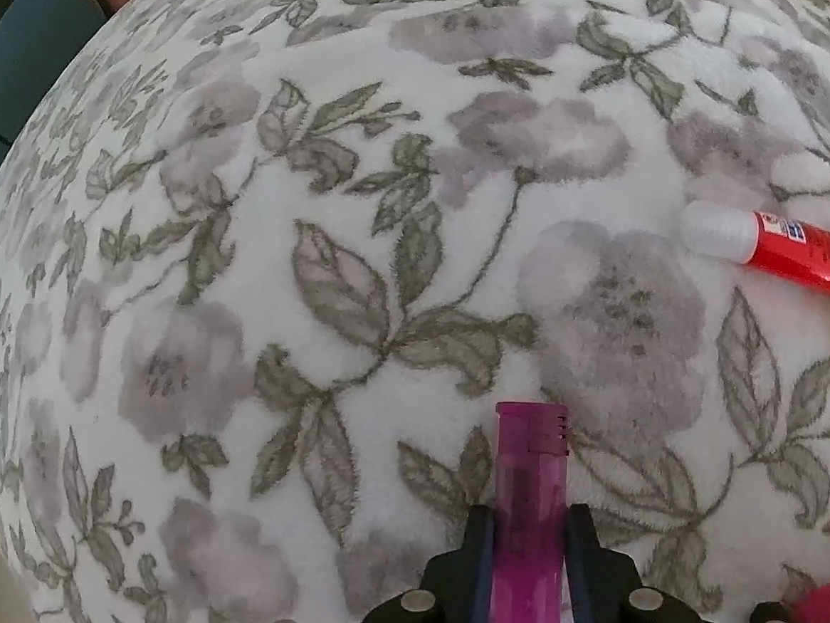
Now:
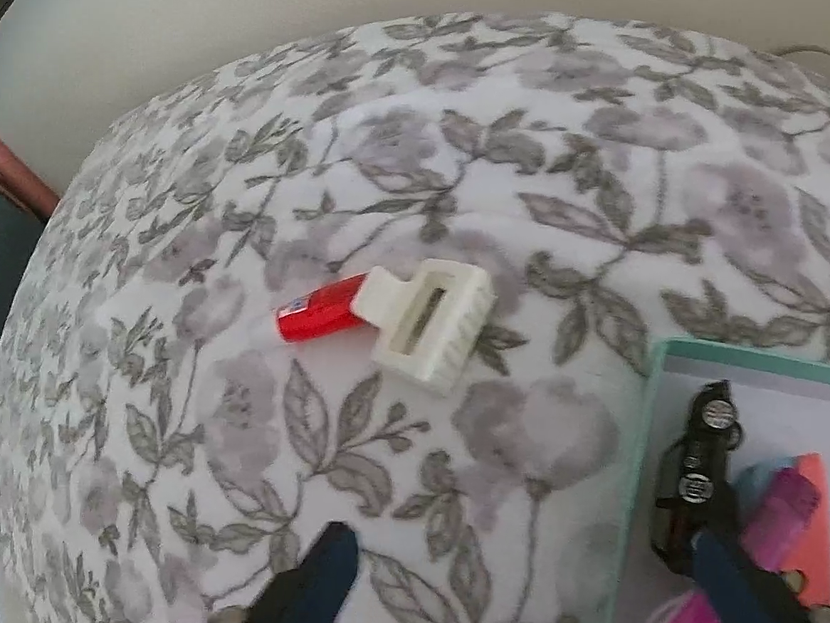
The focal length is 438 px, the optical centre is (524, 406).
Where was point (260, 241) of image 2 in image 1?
[653, 89]
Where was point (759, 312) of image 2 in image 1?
out of view
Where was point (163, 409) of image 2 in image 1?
[415, 254]
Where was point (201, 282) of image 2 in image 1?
[521, 87]
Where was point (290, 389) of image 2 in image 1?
[730, 327]
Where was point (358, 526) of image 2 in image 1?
[788, 537]
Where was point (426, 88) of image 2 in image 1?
[815, 48]
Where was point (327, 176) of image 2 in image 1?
[754, 76]
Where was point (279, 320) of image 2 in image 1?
[764, 232]
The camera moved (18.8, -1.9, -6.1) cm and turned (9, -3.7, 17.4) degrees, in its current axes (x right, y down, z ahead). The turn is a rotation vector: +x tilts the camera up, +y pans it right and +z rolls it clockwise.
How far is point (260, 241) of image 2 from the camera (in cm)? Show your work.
In image 1: (653, 89)
Lens distortion: too large to triangulate
Depth ≈ 22.1 cm
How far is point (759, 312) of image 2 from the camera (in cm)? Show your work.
In image 1: out of view, so can't triangulate
Depth ≈ 18.1 cm
